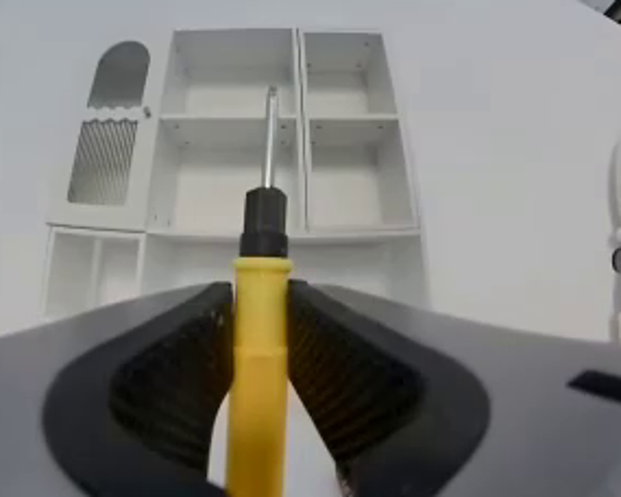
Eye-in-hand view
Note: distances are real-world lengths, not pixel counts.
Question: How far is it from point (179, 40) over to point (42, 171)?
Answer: 0.790 m

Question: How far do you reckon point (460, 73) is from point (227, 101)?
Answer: 0.917 m

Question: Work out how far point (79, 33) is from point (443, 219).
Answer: 1.744 m

